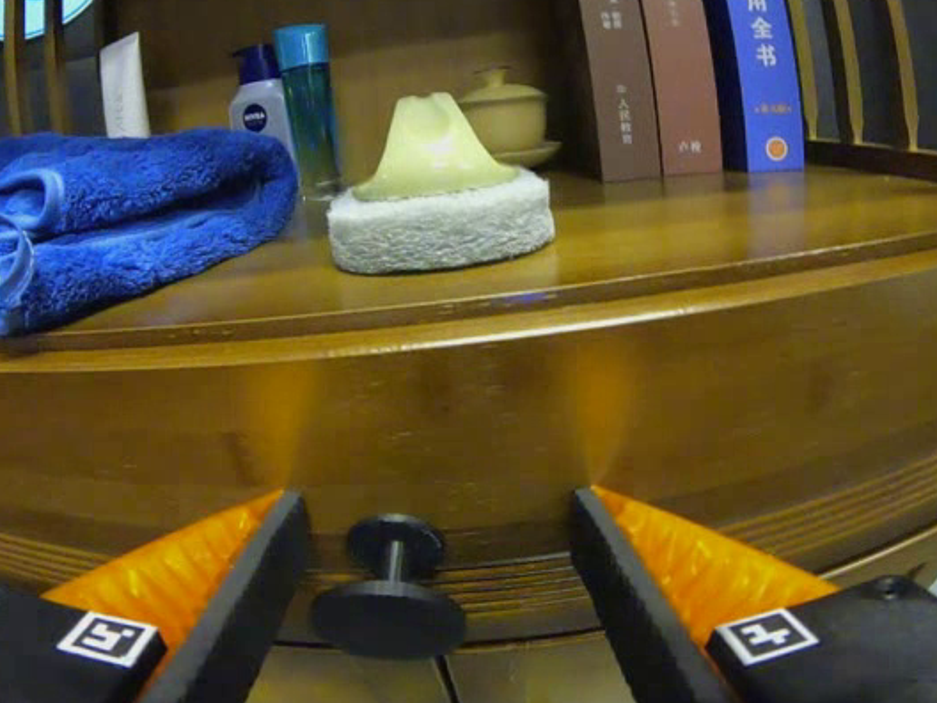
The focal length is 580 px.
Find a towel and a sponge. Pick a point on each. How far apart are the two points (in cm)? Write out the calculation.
Towel: pixel (71, 226), depth: about 16.2 cm
Sponge: pixel (439, 212), depth: about 17.1 cm
Difference across the image: about 12.1 cm
Depth difference = 17.1 - 16.2 = 0.9 cm
Distance = sqrt(difference across the image^2 + depth difference^2) = sqrt(12.1^2 + 0.9^2) = 12.1 cm
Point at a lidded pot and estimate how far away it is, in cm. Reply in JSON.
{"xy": [510, 114], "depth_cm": 36.9}
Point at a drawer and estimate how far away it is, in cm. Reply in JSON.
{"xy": [455, 439], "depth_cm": 13.0}
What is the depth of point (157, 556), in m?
0.098
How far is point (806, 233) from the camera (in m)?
0.157
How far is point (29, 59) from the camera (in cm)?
31.3
